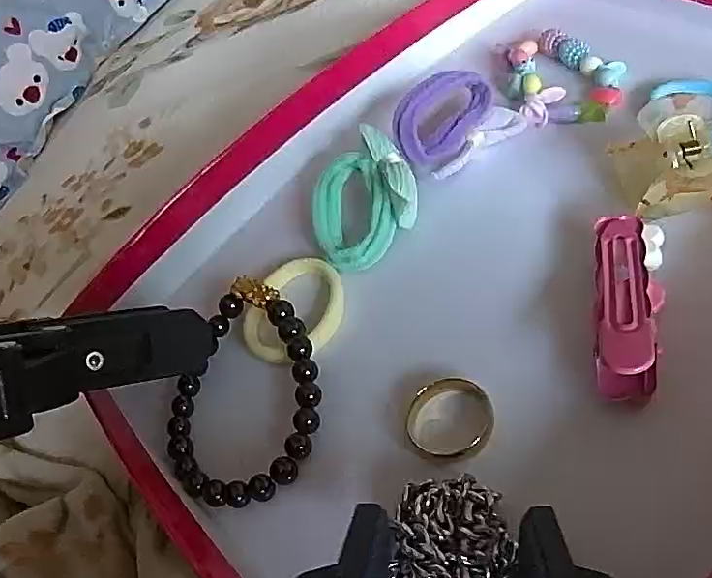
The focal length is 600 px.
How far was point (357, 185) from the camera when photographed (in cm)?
21.3

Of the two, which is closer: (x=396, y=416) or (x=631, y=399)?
(x=631, y=399)

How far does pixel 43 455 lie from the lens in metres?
0.248

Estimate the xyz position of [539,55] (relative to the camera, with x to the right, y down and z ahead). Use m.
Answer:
(0.077, -0.106, 0.242)

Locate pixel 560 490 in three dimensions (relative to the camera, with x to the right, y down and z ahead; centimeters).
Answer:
(4.8, 4.7, 12.8)

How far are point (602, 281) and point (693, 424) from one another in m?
0.046

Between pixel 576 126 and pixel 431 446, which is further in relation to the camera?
pixel 576 126

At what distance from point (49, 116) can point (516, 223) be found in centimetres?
51.7

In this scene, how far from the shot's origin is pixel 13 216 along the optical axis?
0.443 meters

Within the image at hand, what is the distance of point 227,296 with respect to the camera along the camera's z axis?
7.89 inches

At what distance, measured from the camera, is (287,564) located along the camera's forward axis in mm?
143

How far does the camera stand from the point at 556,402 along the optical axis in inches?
5.62

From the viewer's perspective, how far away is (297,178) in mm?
247

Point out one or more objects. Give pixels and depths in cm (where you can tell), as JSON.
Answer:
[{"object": "gold ring", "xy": [450, 419]}, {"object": "silver chain", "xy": [458, 575]}, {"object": "dark bead bracelet", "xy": [240, 420]}, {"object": "blue bear-print pillow", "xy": [46, 5], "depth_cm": 48.8}]

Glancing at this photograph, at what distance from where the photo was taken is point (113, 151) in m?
0.410

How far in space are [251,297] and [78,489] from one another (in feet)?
0.399

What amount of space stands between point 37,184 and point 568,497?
19.49 inches

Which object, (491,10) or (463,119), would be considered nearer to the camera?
(463,119)
